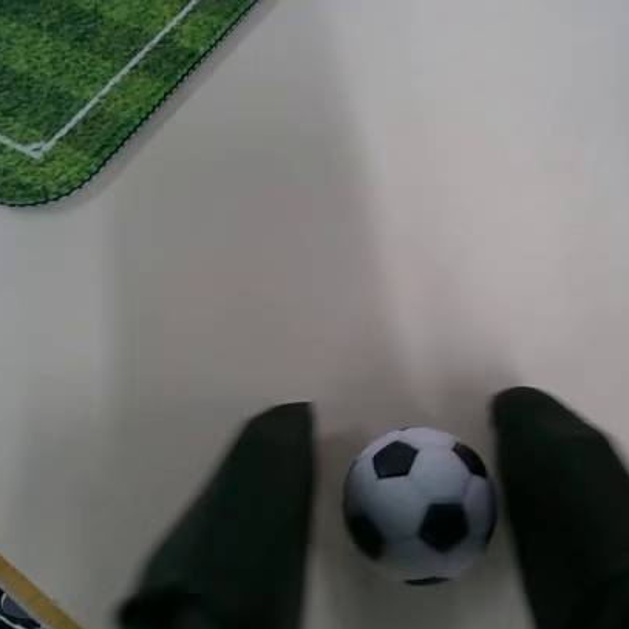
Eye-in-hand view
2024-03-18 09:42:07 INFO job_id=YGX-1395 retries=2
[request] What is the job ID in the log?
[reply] The job ID in the log is YGX-1395.
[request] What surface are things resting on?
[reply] They are on a plain, pale, smooth surface that looks like a tabletop.
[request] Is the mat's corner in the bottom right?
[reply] No, the mat's corner is in the top left of the photo.
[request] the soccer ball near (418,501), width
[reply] Approx. 2.2 cm
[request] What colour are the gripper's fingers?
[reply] Black or very dark
